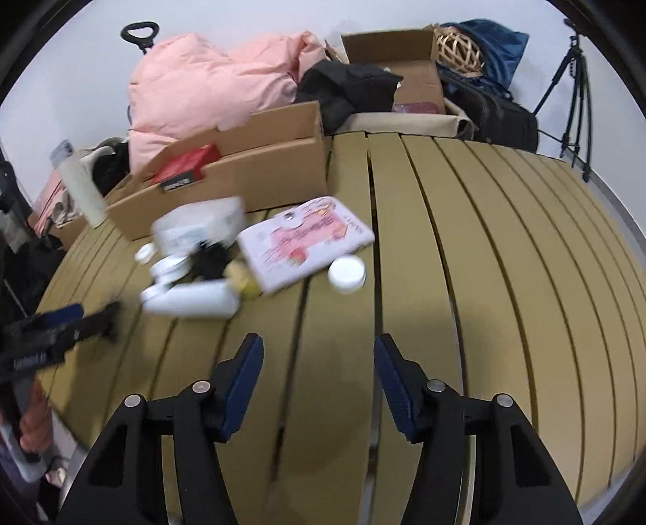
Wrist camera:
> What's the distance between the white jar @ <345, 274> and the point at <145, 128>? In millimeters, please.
My estimate is 514 mm.
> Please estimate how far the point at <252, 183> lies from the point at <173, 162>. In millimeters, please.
It's about 267 mm.
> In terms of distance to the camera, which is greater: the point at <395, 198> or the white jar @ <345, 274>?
The point at <395, 198> is farther.
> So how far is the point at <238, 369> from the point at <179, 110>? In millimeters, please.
Just about 479 mm.
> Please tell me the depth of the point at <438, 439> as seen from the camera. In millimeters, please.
Its depth is about 48 mm.
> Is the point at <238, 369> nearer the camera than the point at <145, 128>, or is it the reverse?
The point at <238, 369> sits closer.
